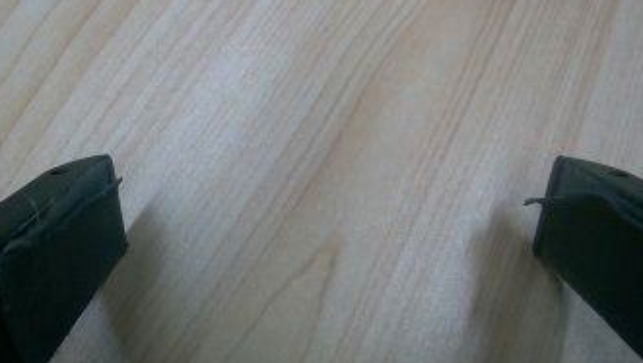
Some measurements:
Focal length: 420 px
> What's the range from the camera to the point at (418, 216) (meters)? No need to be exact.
0.10 metres.
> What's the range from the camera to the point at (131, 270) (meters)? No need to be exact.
0.09 metres.
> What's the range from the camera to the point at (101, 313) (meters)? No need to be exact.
0.09 metres.
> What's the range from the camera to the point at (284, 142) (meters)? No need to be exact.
0.11 metres.
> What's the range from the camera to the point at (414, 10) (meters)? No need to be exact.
0.12 metres.
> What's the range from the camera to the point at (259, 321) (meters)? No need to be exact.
0.09 metres.
